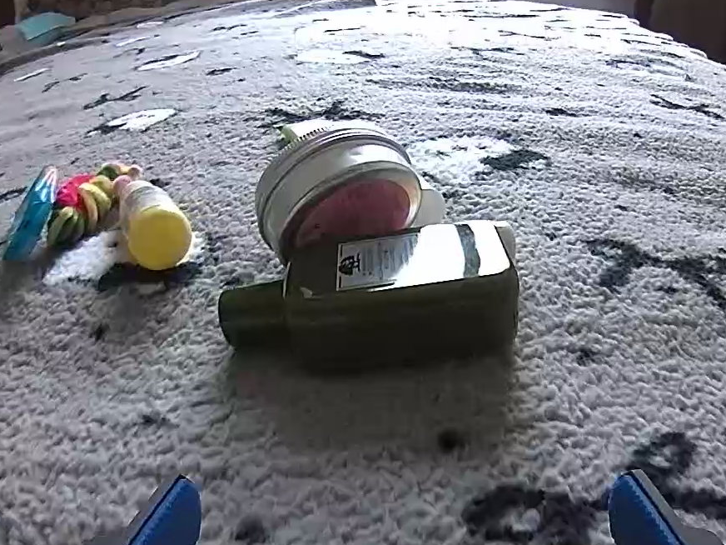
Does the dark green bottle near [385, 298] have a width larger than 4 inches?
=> No
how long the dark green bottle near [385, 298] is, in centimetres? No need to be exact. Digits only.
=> 11
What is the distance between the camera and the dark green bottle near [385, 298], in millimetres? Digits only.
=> 166
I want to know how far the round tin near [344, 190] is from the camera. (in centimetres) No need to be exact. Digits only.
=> 18
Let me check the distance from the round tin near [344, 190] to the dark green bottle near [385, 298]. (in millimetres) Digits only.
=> 47
